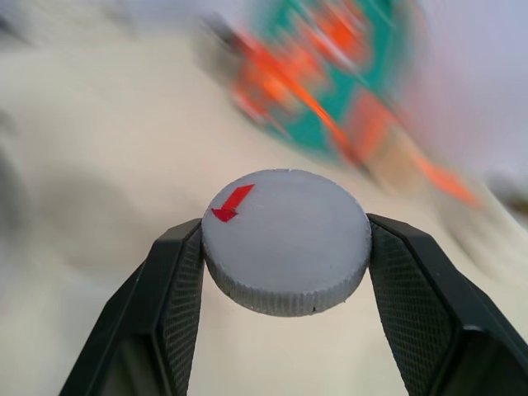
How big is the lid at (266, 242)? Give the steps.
Physical size ≈ 4.7 cm
Opposite edges: (202, 242), (371, 242)
Size in the image = 371 - 202 = 169 px
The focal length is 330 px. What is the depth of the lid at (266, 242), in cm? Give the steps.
Distance = focal length · physical size / size in the image = 330 · 4.7 / 169 = 9.2 cm
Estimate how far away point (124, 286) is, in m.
0.068
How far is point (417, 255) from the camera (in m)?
0.071
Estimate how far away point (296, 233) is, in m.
0.091
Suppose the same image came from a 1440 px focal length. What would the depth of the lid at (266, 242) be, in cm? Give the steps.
Distance = focal length · physical size / size in the image = 1440 · 4.7 / 169 = 40.0 cm
